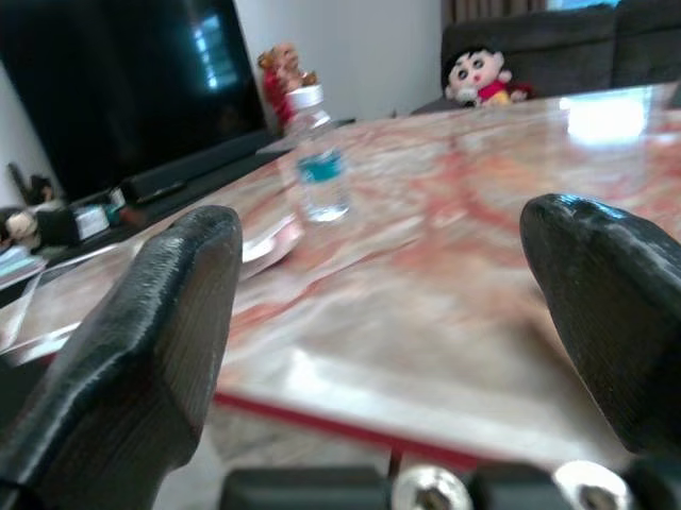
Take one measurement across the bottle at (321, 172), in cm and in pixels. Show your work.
Actual span ≈ 13.5 cm
Endpoints: (303, 87), (332, 220)
Apparent span = √((332 − 303)² + (220 − 87)²) = 136 px
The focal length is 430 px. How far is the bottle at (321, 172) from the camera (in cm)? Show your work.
Depth = focal length × actual span ÷ apparent span = 430 × 13.5 ÷ 136 = 42.7 cm
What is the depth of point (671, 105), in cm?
64.1
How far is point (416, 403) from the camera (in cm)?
20.9
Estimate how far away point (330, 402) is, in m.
0.22
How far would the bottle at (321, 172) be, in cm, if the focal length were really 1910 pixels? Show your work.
Depth = focal length × actual span ÷ apparent span = 1910 × 13.5 ÷ 136 = 189.6 cm
